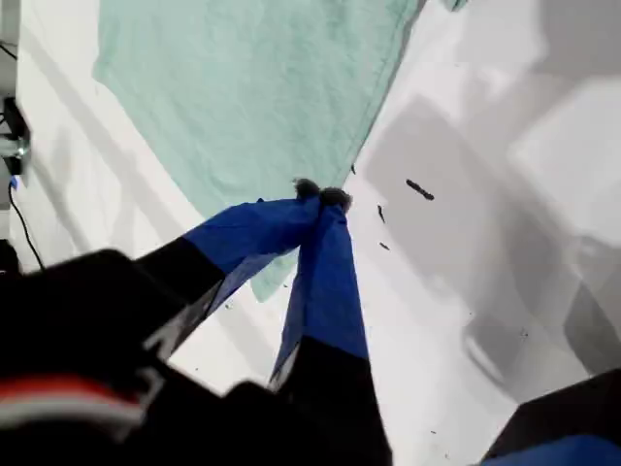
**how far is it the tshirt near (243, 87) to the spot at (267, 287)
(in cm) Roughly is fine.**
13cm

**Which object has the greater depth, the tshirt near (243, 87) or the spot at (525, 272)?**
The tshirt near (243, 87)

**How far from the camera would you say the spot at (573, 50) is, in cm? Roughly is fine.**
17cm

